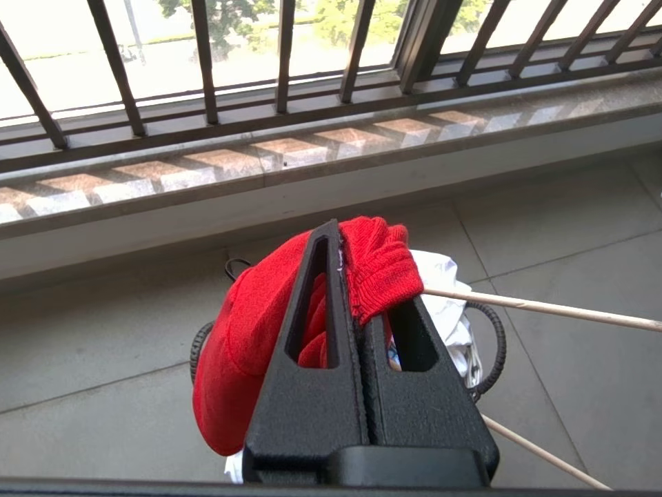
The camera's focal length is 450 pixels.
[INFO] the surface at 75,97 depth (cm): 74.6
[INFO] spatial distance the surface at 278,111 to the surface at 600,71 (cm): 79.5
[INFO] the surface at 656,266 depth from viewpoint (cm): 124.9
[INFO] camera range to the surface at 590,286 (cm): 118.1
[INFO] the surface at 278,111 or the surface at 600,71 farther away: surface at 600,71
